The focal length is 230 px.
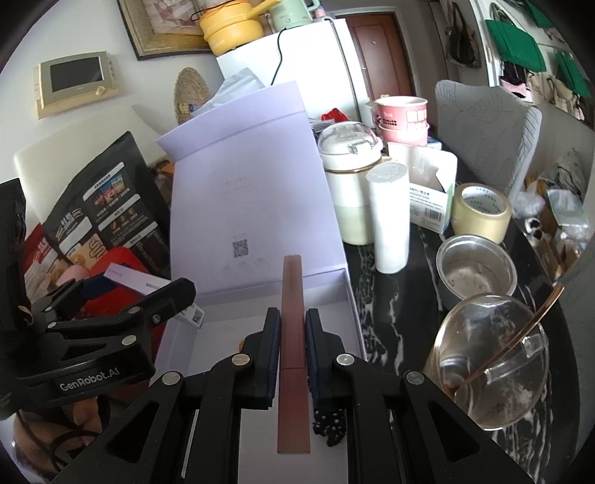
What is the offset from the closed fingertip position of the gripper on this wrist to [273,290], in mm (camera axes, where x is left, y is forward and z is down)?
(22, 122, 4)

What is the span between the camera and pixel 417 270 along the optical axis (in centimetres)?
26.5

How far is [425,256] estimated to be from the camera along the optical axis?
0.28m

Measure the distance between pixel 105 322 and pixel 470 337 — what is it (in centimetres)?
23.8

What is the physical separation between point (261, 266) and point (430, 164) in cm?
26.5

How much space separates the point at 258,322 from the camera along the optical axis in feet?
0.91

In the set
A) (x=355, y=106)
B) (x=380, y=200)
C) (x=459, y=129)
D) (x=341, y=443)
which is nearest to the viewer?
(x=341, y=443)

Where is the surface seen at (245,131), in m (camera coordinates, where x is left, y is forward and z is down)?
(0.067, 0.293, -0.177)

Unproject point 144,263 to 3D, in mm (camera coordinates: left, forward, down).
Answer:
(223, 295, 13)

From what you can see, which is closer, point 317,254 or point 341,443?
point 341,443

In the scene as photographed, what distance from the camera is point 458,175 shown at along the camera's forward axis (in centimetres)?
38.8

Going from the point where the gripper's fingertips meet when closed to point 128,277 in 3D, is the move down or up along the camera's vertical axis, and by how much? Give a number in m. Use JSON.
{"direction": "up", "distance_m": 0.019}

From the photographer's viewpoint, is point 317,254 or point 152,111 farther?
point 152,111

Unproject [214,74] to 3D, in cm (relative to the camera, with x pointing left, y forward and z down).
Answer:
(34.0, 72.9, -78.3)

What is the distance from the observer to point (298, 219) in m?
0.25

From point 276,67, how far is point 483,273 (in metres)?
0.85

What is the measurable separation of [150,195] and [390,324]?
1.144 ft

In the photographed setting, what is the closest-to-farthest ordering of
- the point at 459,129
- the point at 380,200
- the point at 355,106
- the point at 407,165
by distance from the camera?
the point at 380,200 < the point at 407,165 < the point at 459,129 < the point at 355,106

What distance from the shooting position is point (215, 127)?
283 millimetres

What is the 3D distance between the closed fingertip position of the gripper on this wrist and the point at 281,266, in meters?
0.12

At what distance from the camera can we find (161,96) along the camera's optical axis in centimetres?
48.8

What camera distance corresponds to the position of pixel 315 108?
727 mm

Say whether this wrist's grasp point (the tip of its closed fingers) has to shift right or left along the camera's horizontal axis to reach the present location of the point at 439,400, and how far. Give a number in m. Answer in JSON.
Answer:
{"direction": "right", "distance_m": 0.045}

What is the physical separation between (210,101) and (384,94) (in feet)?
11.43

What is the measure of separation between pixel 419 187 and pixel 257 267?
240 millimetres

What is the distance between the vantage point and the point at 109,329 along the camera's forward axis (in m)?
0.08
